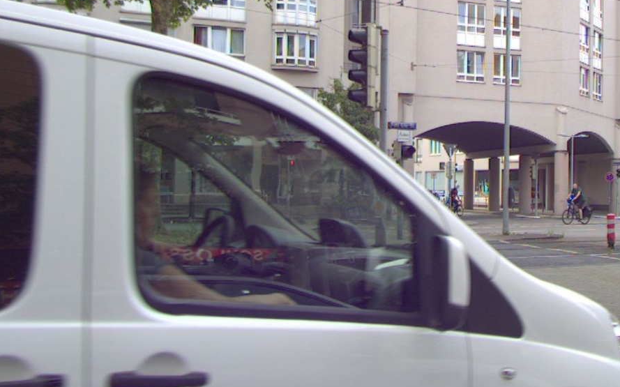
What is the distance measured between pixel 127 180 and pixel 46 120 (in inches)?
8.4

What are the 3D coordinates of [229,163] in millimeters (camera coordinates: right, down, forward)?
(-389, -144, 3431)

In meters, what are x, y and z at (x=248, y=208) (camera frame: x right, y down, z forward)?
(-0.30, 0.07, 3.52)

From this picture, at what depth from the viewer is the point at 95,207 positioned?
1.65m

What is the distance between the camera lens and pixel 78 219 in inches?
60.7

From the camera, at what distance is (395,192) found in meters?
2.04

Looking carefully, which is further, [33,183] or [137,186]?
[137,186]

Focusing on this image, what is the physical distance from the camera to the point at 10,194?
149cm

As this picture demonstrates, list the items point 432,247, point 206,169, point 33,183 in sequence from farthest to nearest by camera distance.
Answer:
1. point 206,169
2. point 432,247
3. point 33,183

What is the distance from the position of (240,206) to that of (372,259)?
1.16 metres

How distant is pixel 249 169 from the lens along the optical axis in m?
3.51

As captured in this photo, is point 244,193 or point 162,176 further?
point 244,193

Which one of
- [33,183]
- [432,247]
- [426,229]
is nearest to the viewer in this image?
[33,183]

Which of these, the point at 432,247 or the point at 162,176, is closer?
the point at 162,176

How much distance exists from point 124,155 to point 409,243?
0.83m

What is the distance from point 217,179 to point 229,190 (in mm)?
118

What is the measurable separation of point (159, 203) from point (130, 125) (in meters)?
0.19

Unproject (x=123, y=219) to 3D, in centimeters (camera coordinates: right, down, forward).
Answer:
(-42, 6, 163)

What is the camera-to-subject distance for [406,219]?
204 centimetres

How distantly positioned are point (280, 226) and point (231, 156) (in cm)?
47

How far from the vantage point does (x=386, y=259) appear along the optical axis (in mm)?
2464

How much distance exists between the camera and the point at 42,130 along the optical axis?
1652mm

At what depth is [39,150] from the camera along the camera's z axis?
1625 mm
